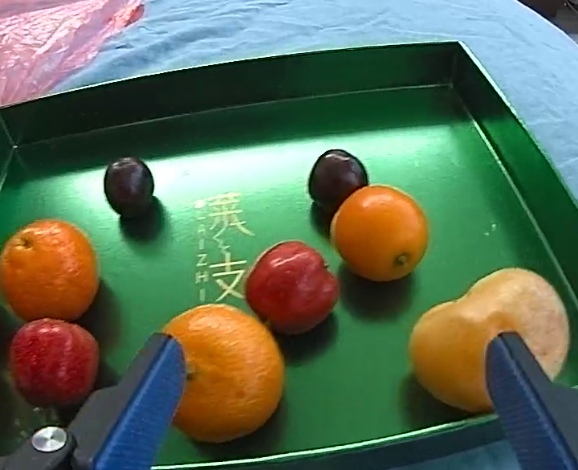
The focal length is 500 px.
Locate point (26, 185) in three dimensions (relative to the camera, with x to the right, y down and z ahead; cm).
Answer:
(-15.5, -2.6, 26.0)

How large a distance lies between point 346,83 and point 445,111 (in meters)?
0.06

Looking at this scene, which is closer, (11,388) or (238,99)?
(11,388)

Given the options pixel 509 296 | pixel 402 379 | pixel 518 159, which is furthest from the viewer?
pixel 518 159

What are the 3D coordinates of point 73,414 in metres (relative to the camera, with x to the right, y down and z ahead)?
(-0.084, 0.069, 0.169)

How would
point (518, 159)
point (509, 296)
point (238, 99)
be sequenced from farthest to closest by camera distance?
point (238, 99) → point (518, 159) → point (509, 296)

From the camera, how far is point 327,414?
16.5 cm

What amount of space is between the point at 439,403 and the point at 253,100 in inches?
7.93

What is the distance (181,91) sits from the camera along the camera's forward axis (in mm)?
277

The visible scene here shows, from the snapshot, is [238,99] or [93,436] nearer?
[93,436]

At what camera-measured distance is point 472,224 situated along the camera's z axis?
0.21 metres

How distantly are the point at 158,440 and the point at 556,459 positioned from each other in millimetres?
78

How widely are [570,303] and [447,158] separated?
10.1cm

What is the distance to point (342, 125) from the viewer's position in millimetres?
270

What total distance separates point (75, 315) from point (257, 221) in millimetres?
92

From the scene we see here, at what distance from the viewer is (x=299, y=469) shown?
0.14m

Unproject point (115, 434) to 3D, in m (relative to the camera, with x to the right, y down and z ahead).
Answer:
(-0.032, 0.036, 0.080)

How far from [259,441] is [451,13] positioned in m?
0.37

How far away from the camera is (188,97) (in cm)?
28.0

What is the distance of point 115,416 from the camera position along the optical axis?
3.33 inches

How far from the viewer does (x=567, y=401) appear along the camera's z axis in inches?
3.08

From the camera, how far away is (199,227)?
0.749 feet

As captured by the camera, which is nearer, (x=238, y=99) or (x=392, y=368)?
(x=392, y=368)
